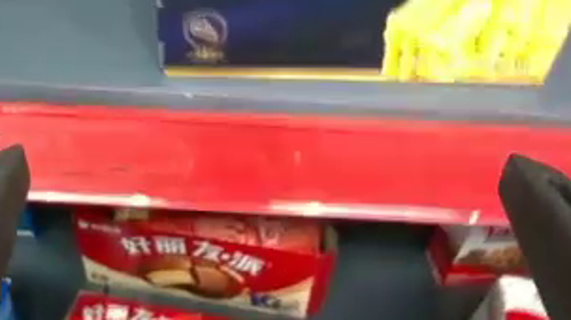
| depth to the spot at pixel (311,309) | 25.4 inches. |
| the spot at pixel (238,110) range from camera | 9.9 inches. |
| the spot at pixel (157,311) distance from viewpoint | 20.5 inches. |
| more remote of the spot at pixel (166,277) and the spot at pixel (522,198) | The spot at pixel (166,277). |
